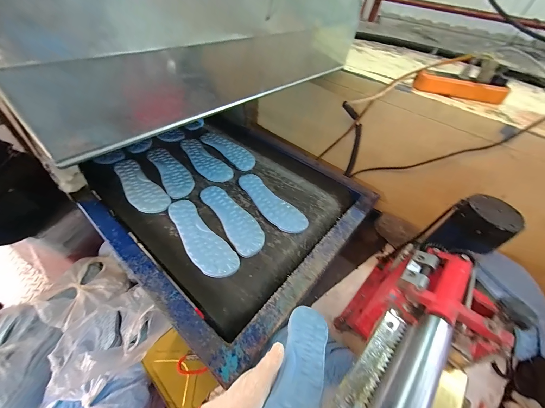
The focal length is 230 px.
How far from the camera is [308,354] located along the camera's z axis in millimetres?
332

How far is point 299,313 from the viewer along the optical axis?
0.376 m

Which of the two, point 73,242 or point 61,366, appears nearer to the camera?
point 61,366

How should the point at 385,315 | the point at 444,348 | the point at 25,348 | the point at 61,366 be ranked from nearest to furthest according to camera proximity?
the point at 444,348 < the point at 385,315 < the point at 61,366 < the point at 25,348

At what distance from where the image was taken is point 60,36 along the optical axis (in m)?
0.189

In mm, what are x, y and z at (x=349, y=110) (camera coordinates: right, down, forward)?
(198, -244, 597)

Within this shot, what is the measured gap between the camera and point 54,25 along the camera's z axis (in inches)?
7.20

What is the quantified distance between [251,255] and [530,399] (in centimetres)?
63.7

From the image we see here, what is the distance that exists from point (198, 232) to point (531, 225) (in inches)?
30.82

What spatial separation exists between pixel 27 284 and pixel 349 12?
5.232 feet

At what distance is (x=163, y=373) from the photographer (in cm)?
68.9

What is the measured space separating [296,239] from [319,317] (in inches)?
7.98

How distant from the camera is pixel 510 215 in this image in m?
0.387

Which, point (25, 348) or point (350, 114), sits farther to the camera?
point (25, 348)

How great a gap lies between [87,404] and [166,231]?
0.625 meters

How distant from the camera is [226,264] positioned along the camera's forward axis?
478 mm

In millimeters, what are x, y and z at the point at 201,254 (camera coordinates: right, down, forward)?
(-150, 107, 486)

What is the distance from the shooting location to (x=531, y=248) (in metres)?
0.571

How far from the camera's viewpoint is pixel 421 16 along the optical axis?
135.9 centimetres

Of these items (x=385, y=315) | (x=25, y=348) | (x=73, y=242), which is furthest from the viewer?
(x=73, y=242)

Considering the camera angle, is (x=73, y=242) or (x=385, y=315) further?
(x=73, y=242)

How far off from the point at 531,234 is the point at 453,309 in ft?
1.497

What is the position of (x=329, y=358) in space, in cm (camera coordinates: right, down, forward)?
(10.5, 28.6, 42.6)
